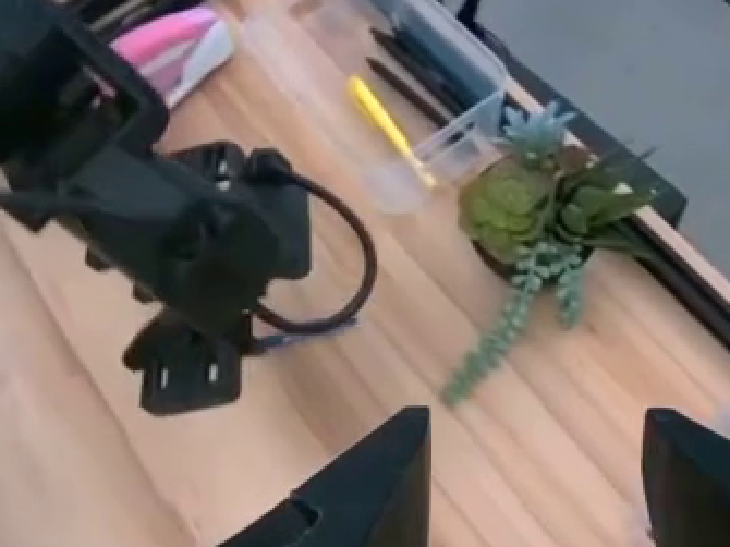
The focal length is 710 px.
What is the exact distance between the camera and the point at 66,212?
0.319 metres

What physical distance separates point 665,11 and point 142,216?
1.714 meters

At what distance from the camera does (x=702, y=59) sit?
1591 mm

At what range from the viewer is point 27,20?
0.303 metres

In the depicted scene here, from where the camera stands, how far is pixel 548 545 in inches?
18.02

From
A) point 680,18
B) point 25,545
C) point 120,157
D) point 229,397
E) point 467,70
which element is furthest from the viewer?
point 680,18

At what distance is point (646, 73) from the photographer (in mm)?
1608

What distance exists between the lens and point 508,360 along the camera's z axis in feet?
1.703

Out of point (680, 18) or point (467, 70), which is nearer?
point (467, 70)

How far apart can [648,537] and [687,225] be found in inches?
44.72

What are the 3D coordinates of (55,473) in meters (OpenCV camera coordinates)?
(-0.226, 0.150, 0.558)

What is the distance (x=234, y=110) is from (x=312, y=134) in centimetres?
8.0

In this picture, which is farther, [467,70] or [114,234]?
[467,70]

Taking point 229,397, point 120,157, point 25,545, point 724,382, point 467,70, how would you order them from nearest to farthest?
point 120,157
point 229,397
point 724,382
point 25,545
point 467,70

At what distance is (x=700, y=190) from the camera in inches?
57.30

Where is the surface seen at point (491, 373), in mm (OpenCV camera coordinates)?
(95, 75, 517)

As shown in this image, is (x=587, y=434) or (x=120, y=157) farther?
(x=587, y=434)

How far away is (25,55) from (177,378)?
0.600ft

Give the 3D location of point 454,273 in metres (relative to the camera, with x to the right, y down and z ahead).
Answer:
(0.072, 0.000, 0.559)

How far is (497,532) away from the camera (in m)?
0.469

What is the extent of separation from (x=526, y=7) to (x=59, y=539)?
1.614 meters

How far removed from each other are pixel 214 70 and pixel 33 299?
25.8 cm

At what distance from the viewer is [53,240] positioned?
0.651 metres
